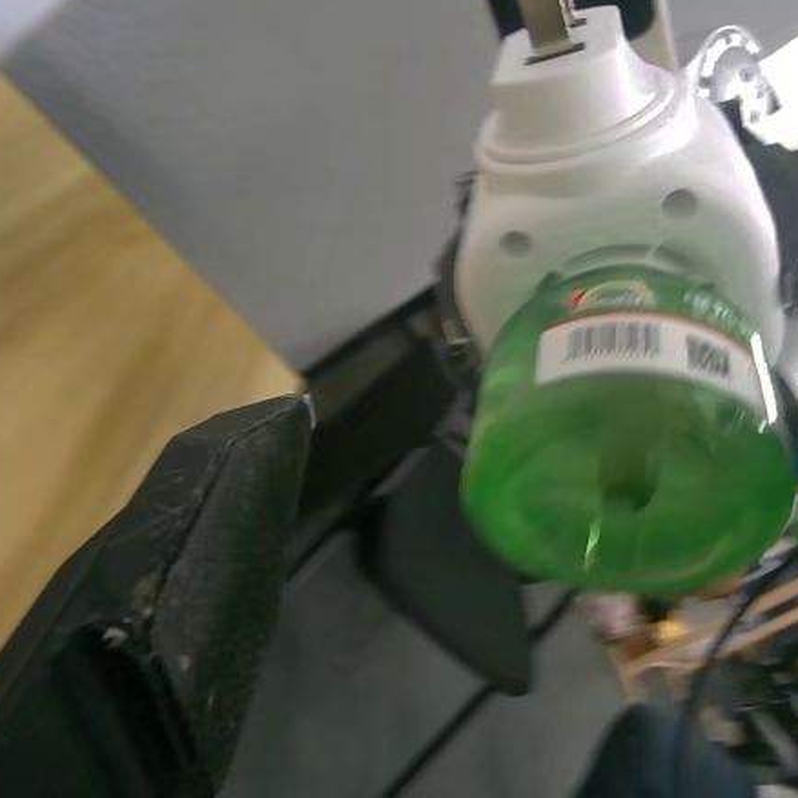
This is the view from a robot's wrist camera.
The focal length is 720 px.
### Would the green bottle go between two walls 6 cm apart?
Yes.

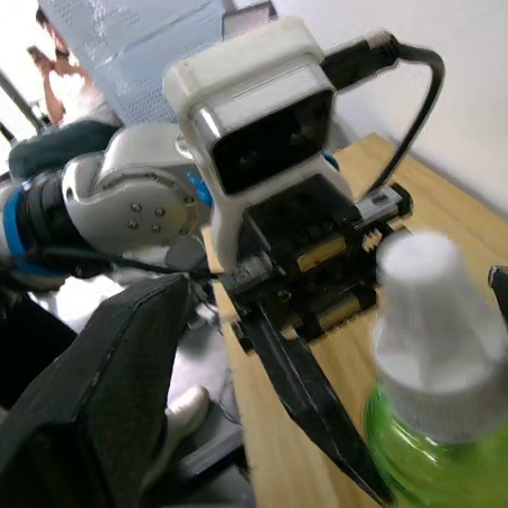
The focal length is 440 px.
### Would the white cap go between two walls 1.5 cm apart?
No.

